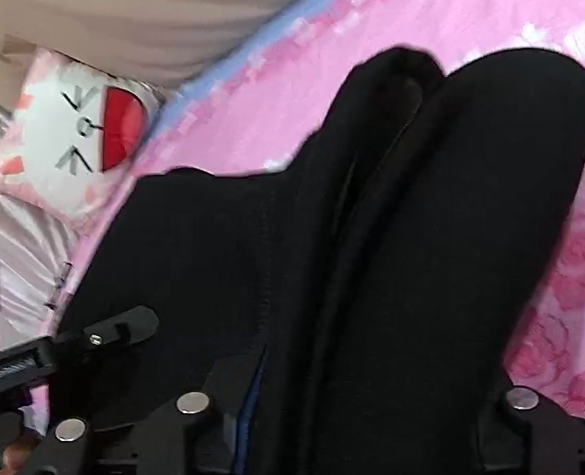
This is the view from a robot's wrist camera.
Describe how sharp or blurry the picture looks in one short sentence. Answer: The picture is somewhat soft and lacks fine detail.
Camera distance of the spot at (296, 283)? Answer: 0.101 meters
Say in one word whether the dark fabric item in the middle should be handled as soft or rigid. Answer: Soft
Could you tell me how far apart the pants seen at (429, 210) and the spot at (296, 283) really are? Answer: 0.039 meters
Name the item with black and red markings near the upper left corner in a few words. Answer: A white cushion or pillow
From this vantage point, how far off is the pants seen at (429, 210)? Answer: 0.106 meters
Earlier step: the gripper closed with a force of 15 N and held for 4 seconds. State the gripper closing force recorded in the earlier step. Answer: 15 N
